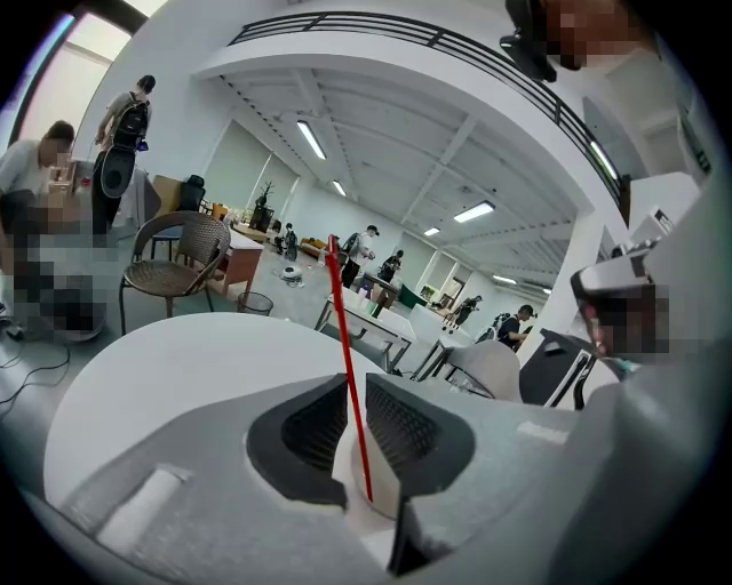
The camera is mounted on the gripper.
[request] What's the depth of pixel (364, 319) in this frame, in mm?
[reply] About 1210 millimeters.
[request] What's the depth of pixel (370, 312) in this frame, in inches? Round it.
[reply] About 49 inches.
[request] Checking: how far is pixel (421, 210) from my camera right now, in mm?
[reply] About 4338 millimeters.
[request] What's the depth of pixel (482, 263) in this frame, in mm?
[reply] About 4348 millimeters.
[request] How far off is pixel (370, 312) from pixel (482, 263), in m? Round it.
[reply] About 4.69 meters.
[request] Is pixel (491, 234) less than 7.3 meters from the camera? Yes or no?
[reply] Yes.
